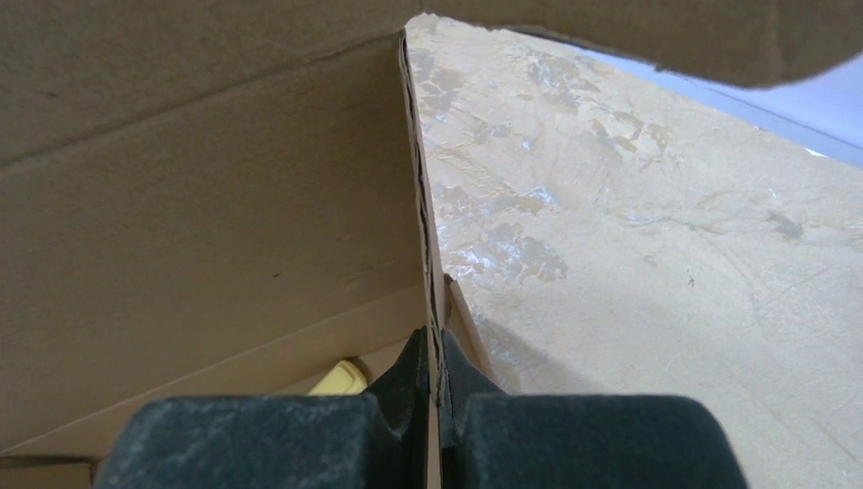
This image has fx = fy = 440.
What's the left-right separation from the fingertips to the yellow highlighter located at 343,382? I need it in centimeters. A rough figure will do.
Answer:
left 6 cm
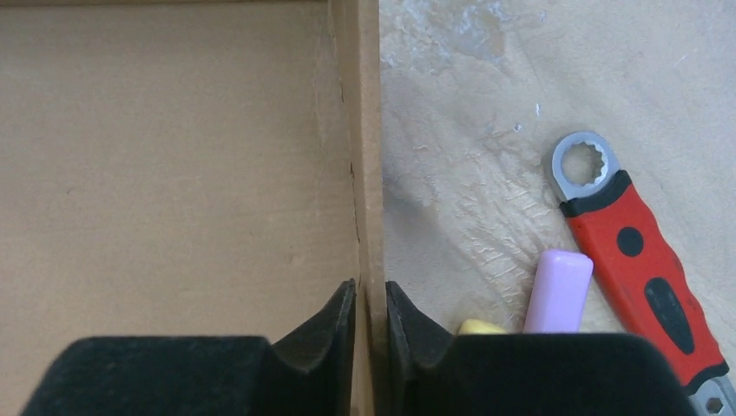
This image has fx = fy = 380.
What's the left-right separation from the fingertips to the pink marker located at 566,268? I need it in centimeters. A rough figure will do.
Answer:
right 9 cm
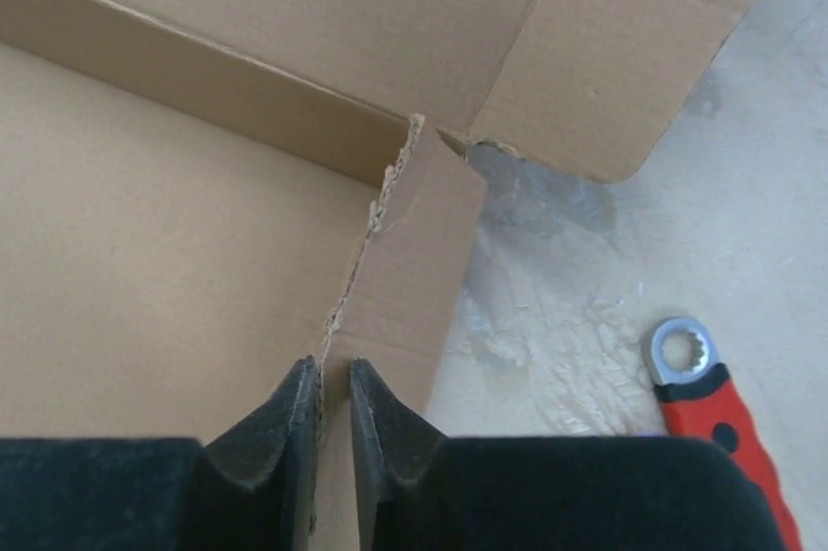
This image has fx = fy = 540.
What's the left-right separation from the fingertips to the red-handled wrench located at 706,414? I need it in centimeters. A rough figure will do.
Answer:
right 17 cm
